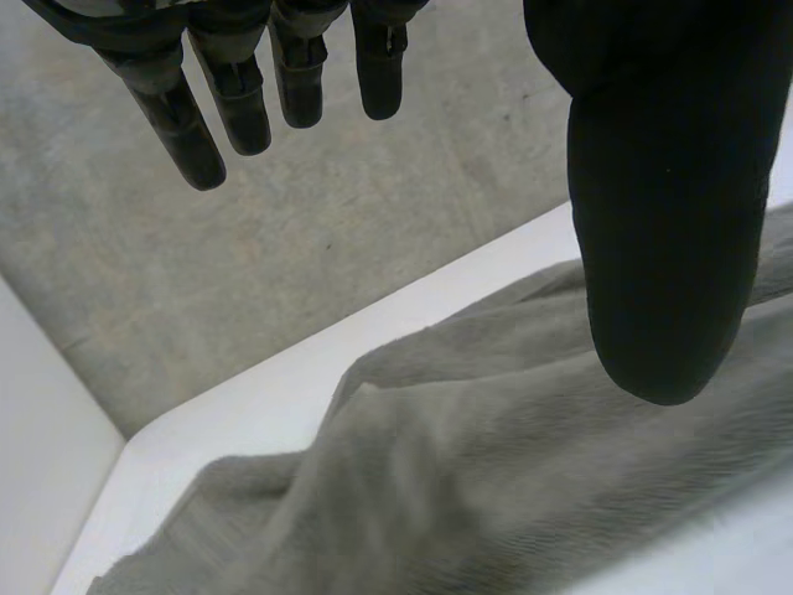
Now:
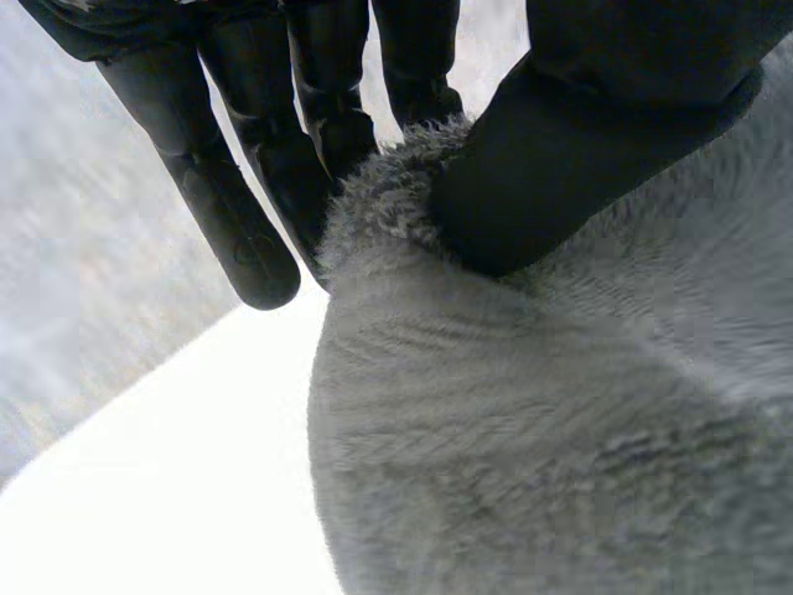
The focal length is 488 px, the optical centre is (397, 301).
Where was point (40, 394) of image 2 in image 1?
[173, 341]
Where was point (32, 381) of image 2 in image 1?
[169, 327]
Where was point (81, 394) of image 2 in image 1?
[206, 348]
